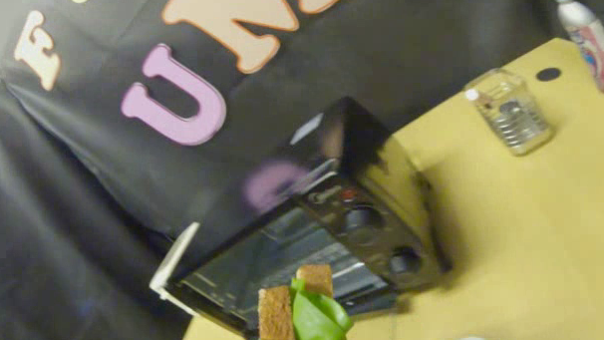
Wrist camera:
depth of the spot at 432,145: 61.8 cm
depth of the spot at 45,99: 87.3 cm
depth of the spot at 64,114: 89.8 cm
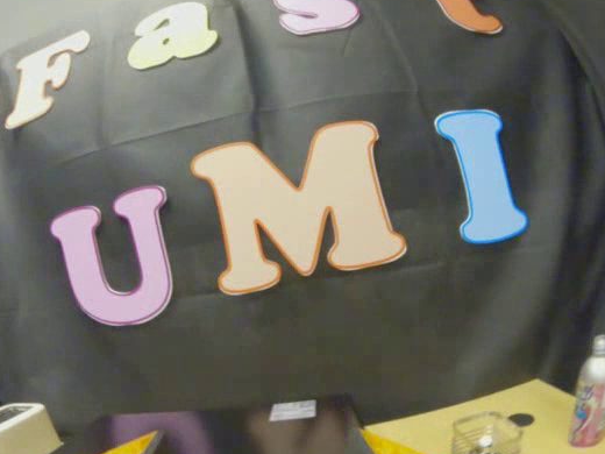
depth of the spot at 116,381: 67.5 cm
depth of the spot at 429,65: 73.1 cm
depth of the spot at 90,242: 71.6 cm
